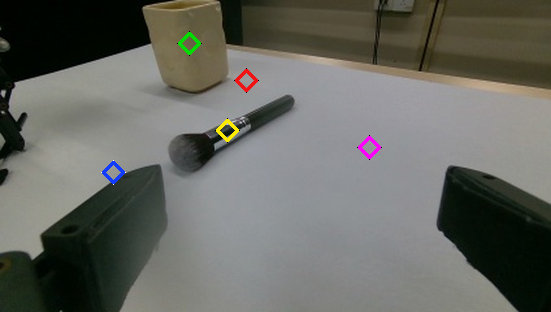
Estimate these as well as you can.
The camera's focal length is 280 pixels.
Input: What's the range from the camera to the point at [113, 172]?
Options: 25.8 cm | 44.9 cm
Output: 25.8 cm
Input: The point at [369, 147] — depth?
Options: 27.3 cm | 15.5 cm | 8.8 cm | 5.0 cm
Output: 27.3 cm
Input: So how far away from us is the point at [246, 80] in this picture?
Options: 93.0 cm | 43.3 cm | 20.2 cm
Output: 43.3 cm
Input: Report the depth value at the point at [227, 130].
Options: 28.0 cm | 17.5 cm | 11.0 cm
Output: 28.0 cm
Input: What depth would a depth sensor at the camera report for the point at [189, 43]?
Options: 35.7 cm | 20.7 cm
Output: 35.7 cm
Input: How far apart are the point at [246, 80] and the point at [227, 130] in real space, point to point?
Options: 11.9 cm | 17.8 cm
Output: 17.8 cm
